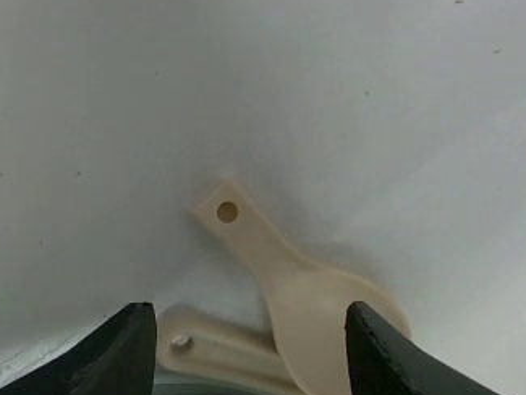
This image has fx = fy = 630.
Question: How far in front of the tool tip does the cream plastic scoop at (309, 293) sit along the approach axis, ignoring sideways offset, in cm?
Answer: Around 1.7 cm to go.

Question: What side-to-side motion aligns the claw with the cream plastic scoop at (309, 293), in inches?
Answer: That's 0.7 in to the right.

